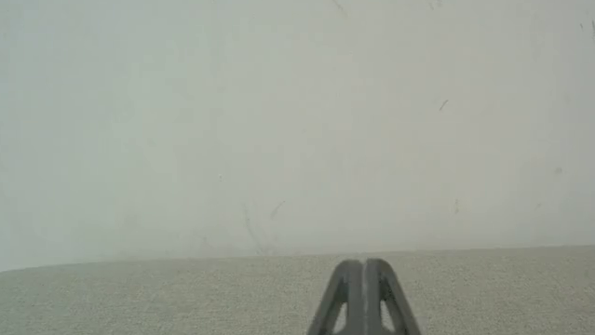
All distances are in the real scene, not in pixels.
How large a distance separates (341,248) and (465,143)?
0.21 m

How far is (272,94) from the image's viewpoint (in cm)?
53.7

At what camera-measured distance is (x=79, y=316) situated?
37.6cm

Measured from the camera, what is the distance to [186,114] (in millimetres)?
554

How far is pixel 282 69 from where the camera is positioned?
526 mm

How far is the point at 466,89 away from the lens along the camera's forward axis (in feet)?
1.69

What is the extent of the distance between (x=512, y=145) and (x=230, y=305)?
37.9 centimetres

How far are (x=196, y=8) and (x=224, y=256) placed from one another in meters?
0.30

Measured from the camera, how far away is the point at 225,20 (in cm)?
51.4

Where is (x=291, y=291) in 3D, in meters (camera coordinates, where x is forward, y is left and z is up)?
(0.382, 0.005, -0.104)

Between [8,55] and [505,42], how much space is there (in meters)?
0.53

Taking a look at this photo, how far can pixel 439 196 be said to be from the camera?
0.56 metres

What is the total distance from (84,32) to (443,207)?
0.45 meters

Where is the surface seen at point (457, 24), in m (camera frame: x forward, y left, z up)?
(0.491, -0.172, 0.155)

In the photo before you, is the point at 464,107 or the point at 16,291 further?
the point at 464,107

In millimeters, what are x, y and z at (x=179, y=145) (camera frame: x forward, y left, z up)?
(568, 134, 23)

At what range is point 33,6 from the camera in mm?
527

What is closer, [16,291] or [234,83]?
[16,291]

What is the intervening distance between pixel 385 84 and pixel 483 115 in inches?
4.82

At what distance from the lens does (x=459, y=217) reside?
0.57 metres

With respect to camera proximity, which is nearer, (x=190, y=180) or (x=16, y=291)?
(x=16, y=291)

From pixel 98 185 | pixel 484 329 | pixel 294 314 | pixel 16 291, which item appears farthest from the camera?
pixel 98 185

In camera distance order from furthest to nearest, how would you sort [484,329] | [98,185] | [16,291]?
[98,185]
[16,291]
[484,329]
